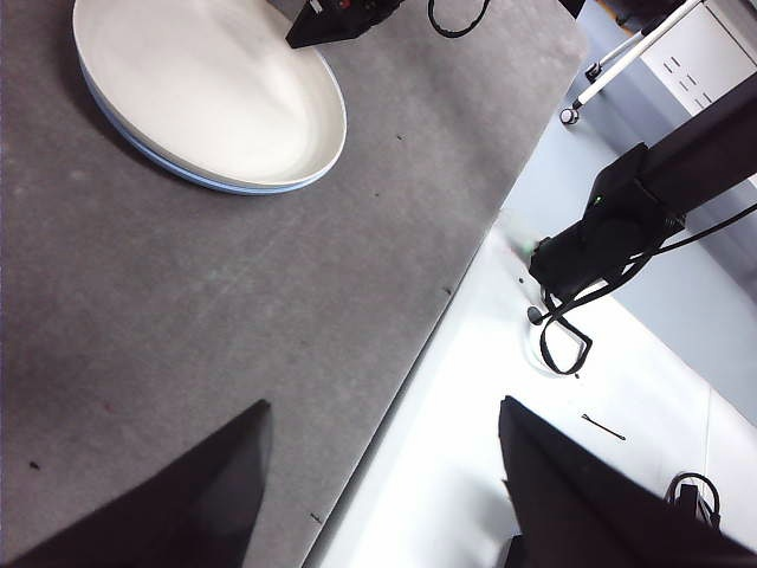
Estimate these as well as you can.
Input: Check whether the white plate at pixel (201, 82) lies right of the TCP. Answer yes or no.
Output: No.
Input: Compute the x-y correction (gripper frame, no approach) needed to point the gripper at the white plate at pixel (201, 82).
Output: 14.5 cm left; 7.2 cm up.
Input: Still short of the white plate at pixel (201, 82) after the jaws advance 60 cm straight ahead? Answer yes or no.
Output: No.
